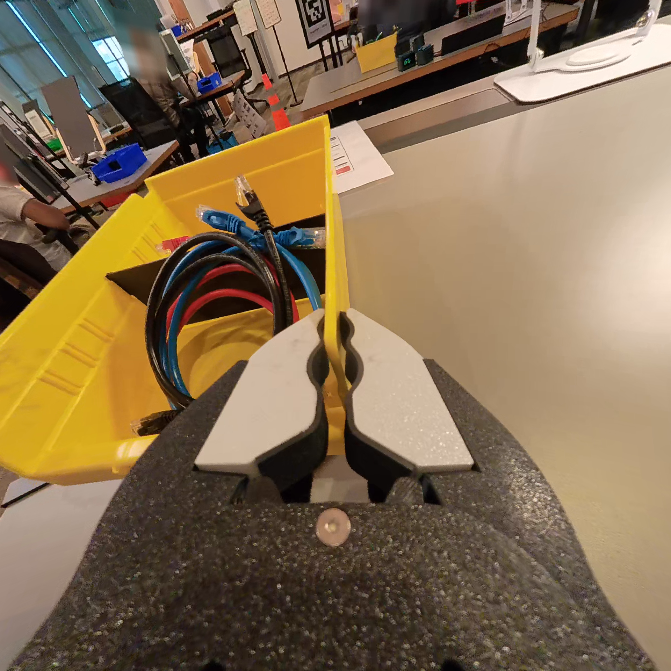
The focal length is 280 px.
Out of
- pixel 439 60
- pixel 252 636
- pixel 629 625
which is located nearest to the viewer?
pixel 252 636

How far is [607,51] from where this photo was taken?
39.2cm

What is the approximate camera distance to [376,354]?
0.320ft

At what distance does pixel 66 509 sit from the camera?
207 mm

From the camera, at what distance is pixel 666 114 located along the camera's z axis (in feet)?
0.948

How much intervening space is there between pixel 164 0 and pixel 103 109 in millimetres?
2325

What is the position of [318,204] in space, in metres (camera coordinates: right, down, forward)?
(-0.020, -0.154, 0.331)

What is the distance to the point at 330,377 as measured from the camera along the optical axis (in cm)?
14.5

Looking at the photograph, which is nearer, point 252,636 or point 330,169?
point 252,636

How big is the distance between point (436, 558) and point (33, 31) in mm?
8170

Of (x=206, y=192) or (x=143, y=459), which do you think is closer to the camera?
(x=143, y=459)

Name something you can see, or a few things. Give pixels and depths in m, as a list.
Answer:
- yellow bin (72,363): 0.202 m

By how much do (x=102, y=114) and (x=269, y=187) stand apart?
5.808 metres

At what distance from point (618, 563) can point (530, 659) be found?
0.133 meters

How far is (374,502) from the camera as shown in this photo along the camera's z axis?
0.510 feet

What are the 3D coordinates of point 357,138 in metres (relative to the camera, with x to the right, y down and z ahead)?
(0.038, -0.346, 0.494)

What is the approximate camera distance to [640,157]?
262 millimetres

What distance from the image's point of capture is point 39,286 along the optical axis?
1.365 m
